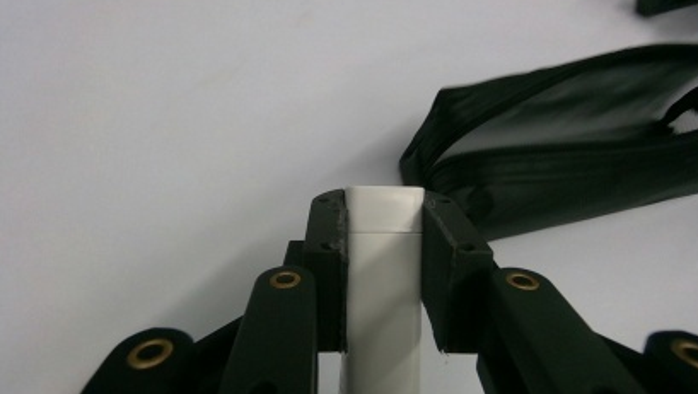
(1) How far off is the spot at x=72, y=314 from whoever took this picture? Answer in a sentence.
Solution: Its depth is about 6 inches.
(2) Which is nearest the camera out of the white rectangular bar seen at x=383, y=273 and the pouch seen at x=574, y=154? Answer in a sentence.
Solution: The white rectangular bar is closer.
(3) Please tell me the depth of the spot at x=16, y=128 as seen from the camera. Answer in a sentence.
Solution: The spot at x=16, y=128 sits about 7 inches away.
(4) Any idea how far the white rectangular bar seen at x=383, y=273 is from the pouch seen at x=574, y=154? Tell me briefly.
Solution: Close to 4 inches.
